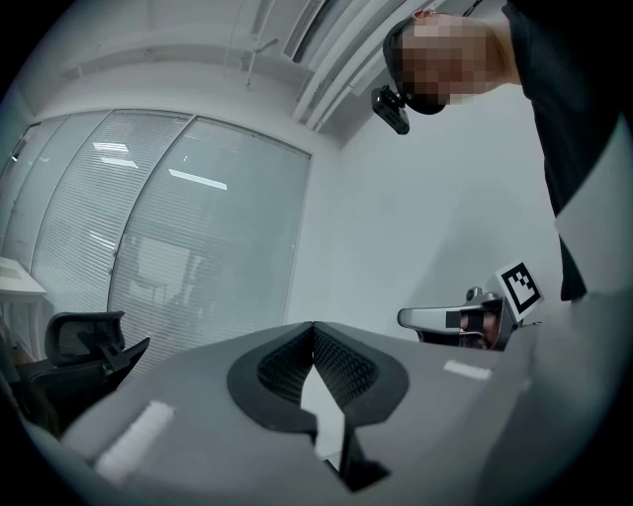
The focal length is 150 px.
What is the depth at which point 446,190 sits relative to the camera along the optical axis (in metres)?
0.450

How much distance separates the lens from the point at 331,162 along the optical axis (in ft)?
4.122

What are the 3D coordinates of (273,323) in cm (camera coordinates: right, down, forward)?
(-24.5, 42.5, 80.5)

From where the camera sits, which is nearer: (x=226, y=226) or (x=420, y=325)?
(x=420, y=325)

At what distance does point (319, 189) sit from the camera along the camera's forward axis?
3.705 ft

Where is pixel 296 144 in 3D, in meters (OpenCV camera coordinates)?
(-0.163, -0.902, 1.102)

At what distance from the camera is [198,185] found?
28.56 inches

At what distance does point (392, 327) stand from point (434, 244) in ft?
1.241

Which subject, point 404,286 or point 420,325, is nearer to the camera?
point 420,325

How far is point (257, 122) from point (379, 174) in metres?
1.081

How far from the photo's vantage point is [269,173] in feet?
3.159

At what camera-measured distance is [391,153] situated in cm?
74.4

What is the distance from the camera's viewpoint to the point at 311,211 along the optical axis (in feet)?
3.446

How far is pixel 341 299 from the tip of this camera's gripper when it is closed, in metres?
0.815

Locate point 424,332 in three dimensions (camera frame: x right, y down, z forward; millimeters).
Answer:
(126, 94, 137)

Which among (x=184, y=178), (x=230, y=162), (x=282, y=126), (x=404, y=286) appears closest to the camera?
(x=404, y=286)

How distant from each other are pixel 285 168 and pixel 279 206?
13.16 inches

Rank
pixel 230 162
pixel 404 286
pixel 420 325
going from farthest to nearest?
pixel 230 162
pixel 404 286
pixel 420 325

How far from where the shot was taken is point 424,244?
1.680 feet

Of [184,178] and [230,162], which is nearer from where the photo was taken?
[184,178]

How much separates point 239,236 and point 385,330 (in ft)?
2.919

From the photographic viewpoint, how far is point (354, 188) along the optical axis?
39.95 inches

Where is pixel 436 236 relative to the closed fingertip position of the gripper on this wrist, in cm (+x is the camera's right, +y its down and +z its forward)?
(44.9, -10.8, 36.2)

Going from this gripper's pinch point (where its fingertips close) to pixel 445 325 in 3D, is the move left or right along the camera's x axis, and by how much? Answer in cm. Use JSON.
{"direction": "right", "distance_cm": 12.7}

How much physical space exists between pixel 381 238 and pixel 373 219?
137 millimetres

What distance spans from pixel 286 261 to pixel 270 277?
0.453ft

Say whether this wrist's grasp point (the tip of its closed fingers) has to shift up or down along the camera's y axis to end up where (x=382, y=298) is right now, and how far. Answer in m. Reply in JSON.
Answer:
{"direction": "down", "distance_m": 0.167}
